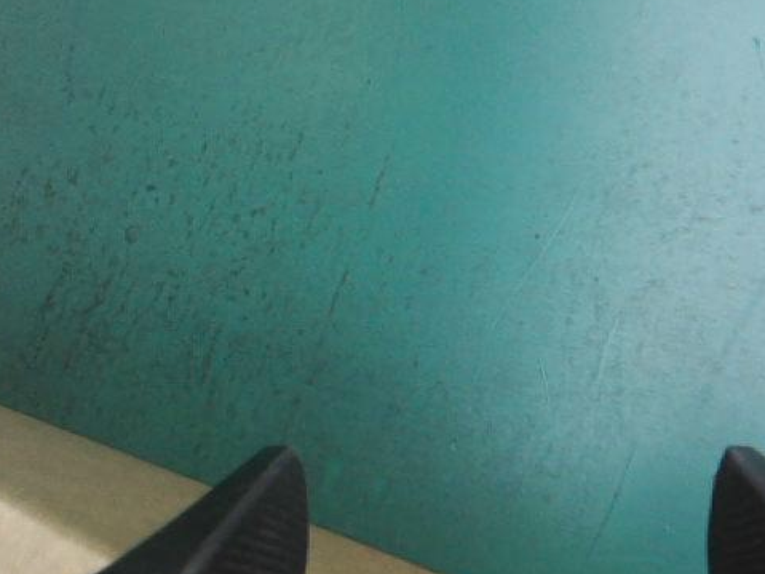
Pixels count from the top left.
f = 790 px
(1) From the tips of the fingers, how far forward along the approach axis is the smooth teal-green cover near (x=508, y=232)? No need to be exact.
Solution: Looks like 22 cm.
